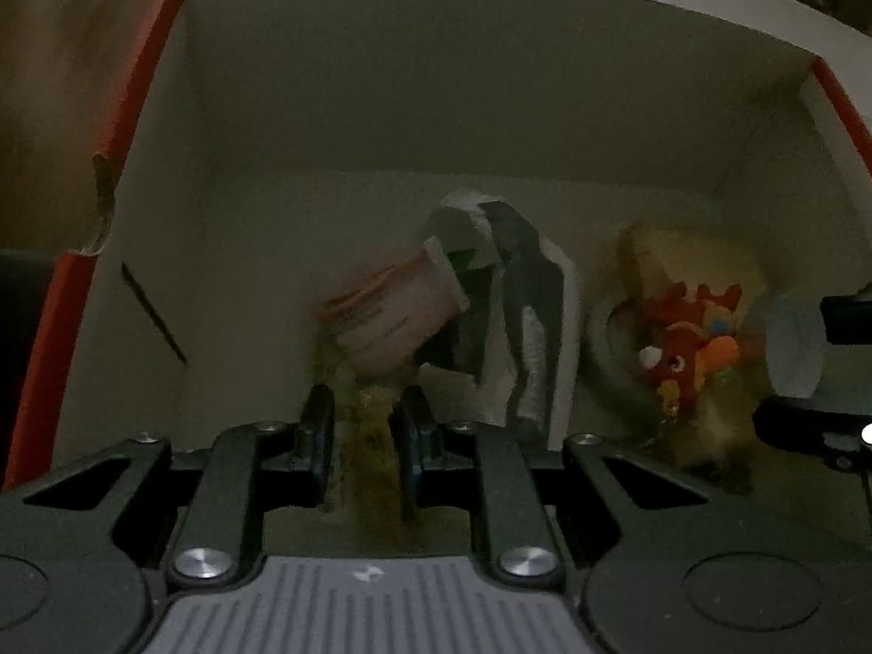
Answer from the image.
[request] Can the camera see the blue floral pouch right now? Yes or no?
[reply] No.
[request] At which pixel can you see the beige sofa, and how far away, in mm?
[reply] Beige sofa not found.
[request] At which pixel can you see the open box, and how far away, in mm?
[reply] (521,85), 215 millimeters
